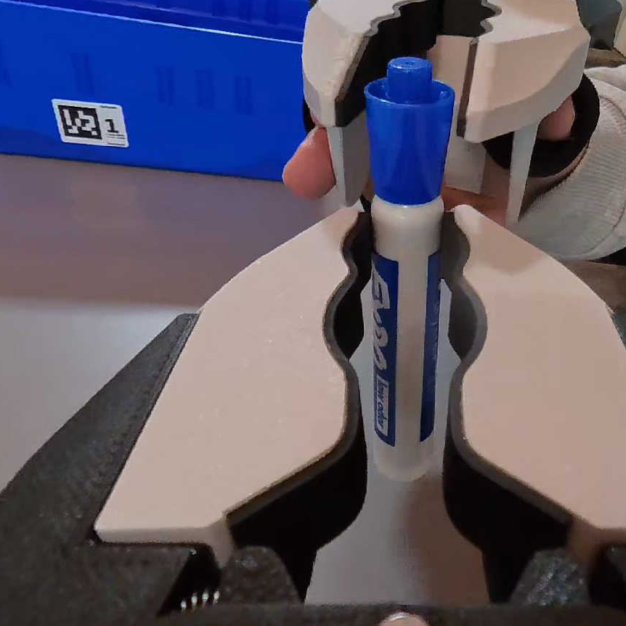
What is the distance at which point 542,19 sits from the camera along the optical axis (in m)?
0.136

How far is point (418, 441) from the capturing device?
0.541 ft

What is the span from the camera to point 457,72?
18.9 cm

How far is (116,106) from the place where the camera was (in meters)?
0.378

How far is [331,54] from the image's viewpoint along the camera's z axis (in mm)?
123

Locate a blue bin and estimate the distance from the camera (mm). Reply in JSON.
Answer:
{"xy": [42, 40], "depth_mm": 348}

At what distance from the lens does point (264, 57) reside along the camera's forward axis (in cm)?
34.2

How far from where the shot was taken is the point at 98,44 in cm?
34.6

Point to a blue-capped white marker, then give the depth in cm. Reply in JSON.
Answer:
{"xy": [401, 349], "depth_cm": 14.7}
